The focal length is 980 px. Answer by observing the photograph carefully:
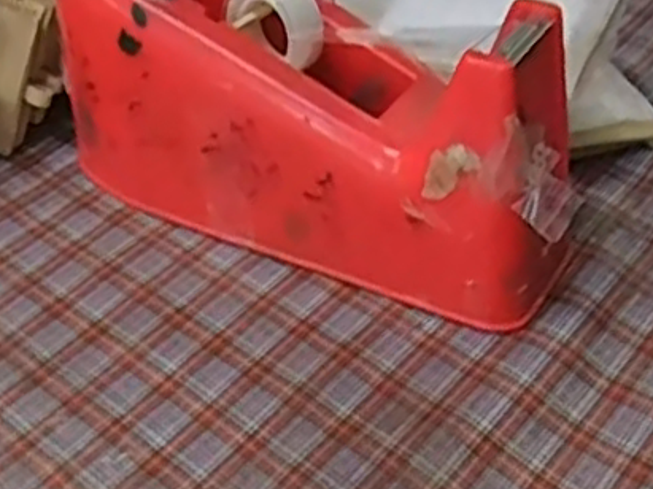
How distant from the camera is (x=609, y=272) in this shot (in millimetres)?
362

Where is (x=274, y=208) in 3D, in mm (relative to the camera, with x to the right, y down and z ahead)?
(-20, -13, 363)

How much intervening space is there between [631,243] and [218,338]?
0.522 feet

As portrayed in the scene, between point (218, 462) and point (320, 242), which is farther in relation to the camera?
point (320, 242)

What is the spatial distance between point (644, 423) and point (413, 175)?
0.108 meters

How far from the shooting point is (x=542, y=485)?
30.4 centimetres

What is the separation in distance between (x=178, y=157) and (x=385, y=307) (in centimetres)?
9.7

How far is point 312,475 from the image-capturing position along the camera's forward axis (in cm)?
30.6

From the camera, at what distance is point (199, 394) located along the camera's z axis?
0.333m

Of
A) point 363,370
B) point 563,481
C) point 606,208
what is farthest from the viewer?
point 606,208

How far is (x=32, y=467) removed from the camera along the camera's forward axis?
31.4 cm

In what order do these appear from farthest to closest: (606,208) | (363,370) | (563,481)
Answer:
1. (606,208)
2. (363,370)
3. (563,481)

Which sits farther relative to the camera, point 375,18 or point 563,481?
point 375,18

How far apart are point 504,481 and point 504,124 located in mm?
110

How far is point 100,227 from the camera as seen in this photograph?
39.6cm

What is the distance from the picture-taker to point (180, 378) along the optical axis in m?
0.339

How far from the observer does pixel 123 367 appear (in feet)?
1.126

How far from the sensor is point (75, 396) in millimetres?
335

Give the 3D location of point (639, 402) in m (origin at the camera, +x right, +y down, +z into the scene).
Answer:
(0.102, 0.052, 0.324)

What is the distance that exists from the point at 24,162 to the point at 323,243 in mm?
153

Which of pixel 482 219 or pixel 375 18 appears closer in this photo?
pixel 482 219

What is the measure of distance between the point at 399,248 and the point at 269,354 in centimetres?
5.9

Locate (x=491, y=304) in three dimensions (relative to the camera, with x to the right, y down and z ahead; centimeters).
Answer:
(5.7, 2.1, 34.2)
